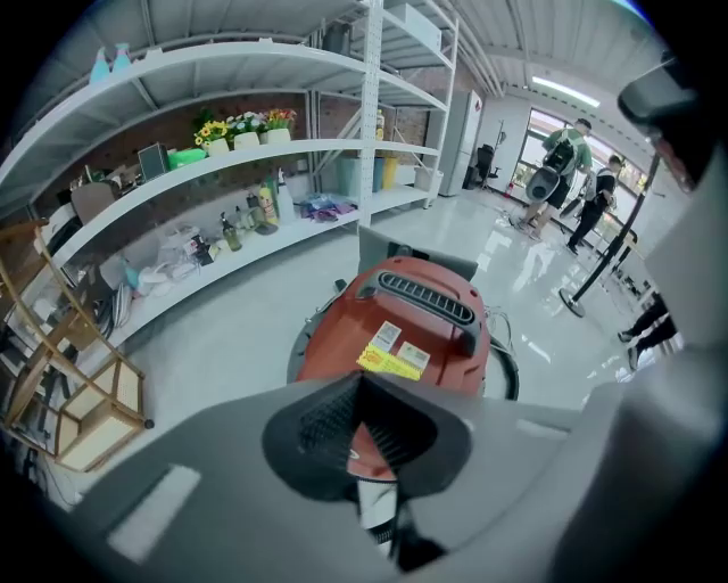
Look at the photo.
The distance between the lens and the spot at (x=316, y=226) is 873 millimetres.
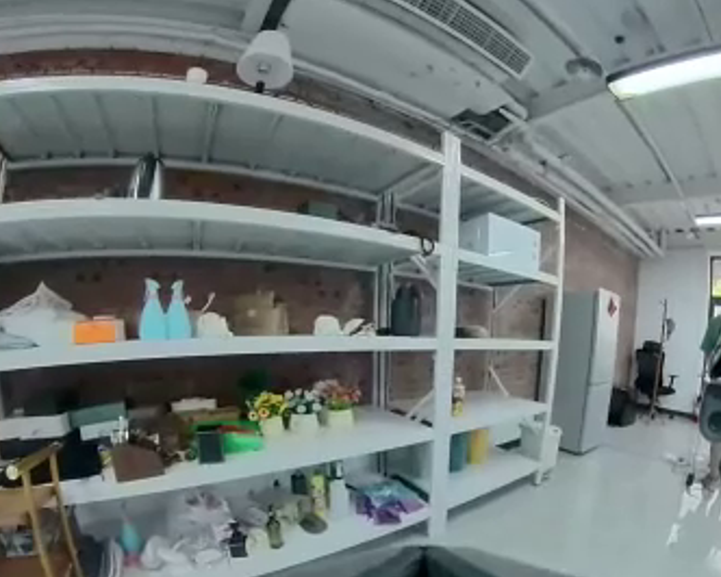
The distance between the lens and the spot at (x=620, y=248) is 3908 millimetres.
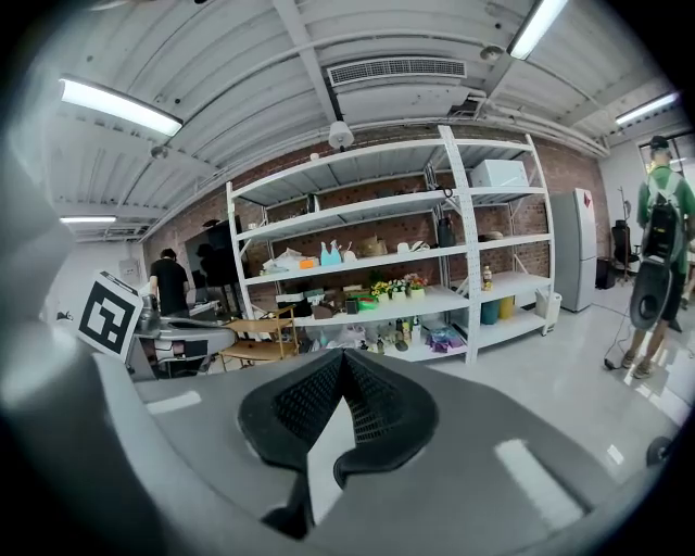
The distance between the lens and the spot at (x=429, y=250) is 1068 millimetres.
